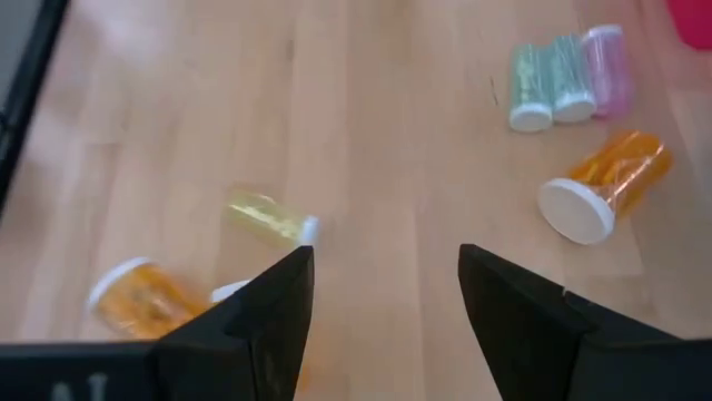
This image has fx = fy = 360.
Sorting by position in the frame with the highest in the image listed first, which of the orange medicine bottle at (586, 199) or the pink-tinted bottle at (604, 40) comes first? The pink-tinted bottle
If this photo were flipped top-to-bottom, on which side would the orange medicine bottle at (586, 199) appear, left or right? Right
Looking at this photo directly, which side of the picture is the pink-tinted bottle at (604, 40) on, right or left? Right
